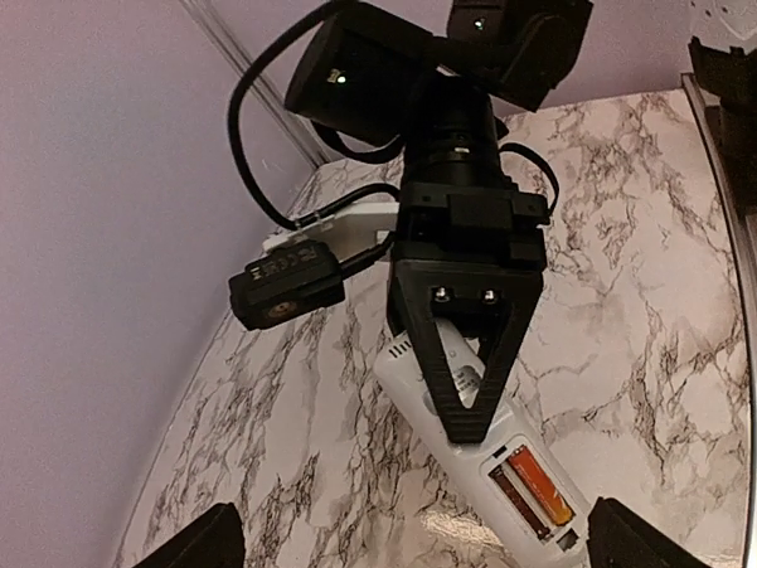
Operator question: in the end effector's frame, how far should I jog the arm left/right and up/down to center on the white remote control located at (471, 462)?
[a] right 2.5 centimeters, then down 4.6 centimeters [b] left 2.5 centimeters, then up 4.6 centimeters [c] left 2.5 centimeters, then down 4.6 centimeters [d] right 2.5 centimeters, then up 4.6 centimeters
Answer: [a] right 2.5 centimeters, then down 4.6 centimeters
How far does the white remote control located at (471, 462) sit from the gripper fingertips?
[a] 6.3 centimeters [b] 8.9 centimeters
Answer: [b] 8.9 centimeters
